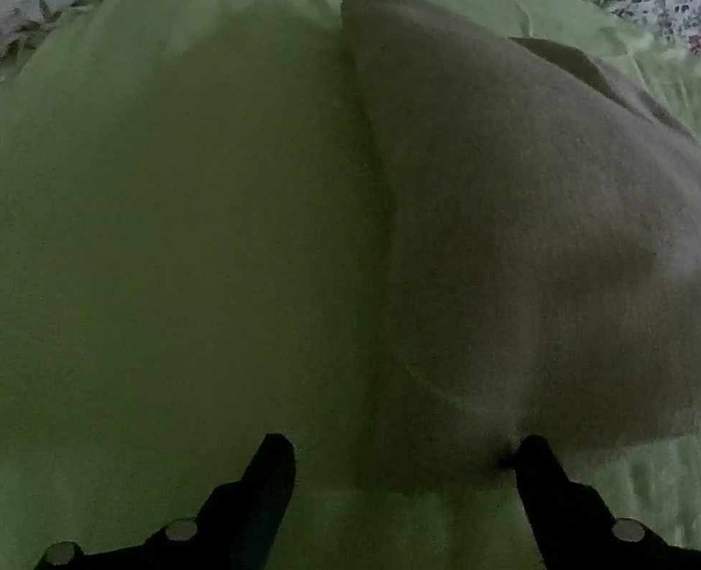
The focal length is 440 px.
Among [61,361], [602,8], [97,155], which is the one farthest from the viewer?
[602,8]

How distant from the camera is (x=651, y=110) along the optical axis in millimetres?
230

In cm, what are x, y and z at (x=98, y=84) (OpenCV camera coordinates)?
(-18.2, -14.4, 25.4)

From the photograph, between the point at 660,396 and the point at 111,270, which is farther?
the point at 111,270

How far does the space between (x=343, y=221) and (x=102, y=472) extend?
0.14m

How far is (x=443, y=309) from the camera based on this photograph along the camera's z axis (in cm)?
12.1

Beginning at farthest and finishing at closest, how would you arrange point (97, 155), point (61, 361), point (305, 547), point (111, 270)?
point (97, 155), point (111, 270), point (61, 361), point (305, 547)

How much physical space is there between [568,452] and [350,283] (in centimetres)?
10.3

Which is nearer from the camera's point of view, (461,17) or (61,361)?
(61,361)

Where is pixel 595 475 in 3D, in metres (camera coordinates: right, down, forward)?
(0.092, 0.071, 0.137)

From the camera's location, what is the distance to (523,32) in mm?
346

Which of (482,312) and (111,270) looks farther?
(111,270)

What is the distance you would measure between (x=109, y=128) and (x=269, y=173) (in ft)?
0.38

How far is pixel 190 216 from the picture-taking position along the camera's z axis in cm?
19.2

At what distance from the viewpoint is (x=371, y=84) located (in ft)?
0.65

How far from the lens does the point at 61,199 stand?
0.19 meters

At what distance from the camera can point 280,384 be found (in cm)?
15.0

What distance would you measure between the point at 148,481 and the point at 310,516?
2.19 inches

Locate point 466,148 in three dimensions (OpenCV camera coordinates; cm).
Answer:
(3.8, -4.6, 14.0)

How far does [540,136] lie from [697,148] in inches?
6.58

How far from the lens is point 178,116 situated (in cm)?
23.5

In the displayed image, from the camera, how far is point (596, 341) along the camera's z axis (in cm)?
12.6

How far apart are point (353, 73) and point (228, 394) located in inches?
8.69
